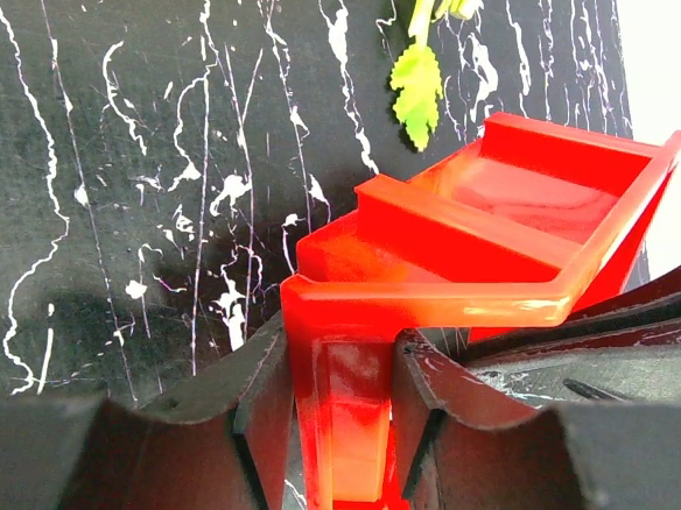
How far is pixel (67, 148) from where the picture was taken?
15.2 cm
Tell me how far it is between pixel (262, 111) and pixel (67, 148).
7.8 cm
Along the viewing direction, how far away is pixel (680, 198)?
48.7 cm
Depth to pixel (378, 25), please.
24.5 cm
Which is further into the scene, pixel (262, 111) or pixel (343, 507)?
Pixel (262, 111)
